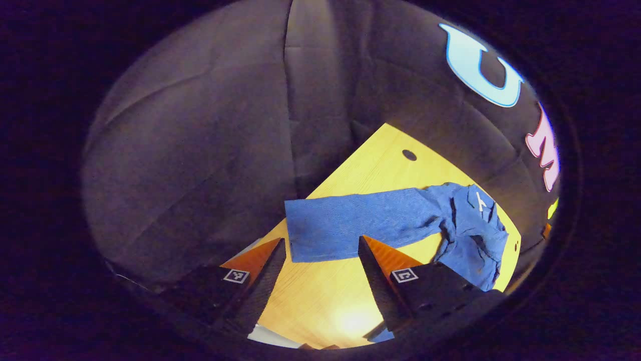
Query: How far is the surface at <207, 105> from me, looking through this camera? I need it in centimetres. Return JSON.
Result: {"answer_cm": 27.8}
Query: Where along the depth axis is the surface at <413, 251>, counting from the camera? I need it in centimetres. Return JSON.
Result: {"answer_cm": 28.1}
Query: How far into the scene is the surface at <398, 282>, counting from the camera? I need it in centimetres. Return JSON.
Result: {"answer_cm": 6.3}
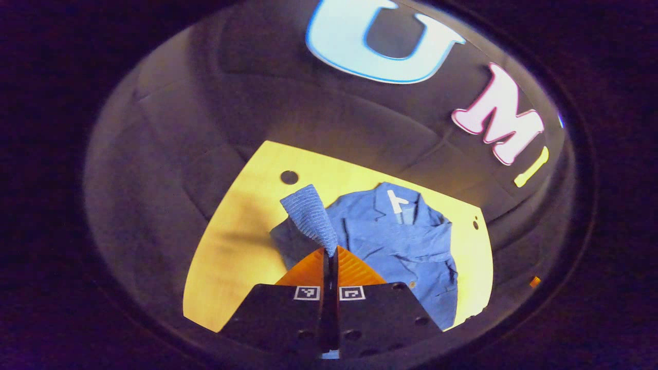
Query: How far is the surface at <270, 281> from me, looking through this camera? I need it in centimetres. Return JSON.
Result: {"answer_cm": 29.1}
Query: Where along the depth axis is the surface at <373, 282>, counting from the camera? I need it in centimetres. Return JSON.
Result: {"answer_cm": 8.6}
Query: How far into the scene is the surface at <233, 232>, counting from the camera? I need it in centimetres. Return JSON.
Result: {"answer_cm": 34.2}
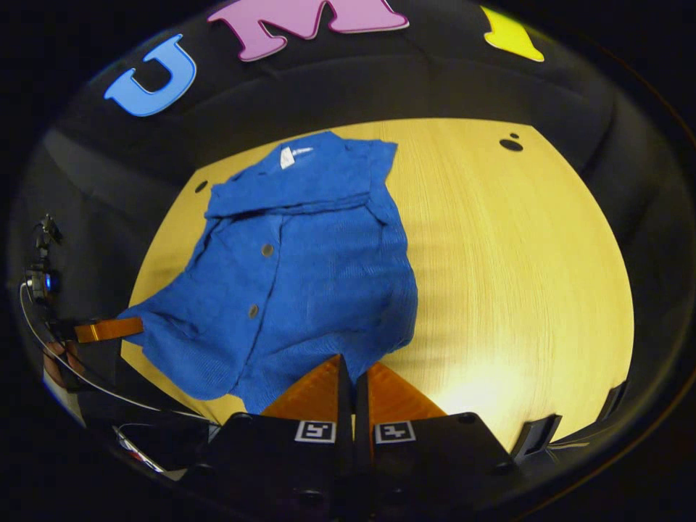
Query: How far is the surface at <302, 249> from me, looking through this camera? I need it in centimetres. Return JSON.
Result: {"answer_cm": 34.2}
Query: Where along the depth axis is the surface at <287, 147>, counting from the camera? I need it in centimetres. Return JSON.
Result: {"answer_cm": 52.7}
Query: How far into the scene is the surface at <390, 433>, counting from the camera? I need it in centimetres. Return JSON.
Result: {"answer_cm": 5.9}
